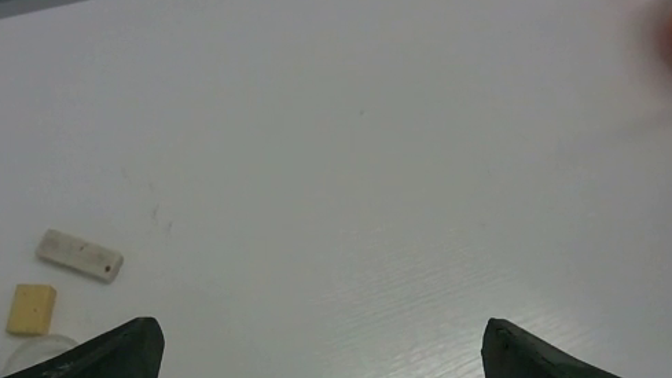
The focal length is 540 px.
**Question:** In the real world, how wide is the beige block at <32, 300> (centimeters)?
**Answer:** Around 2.4 cm.

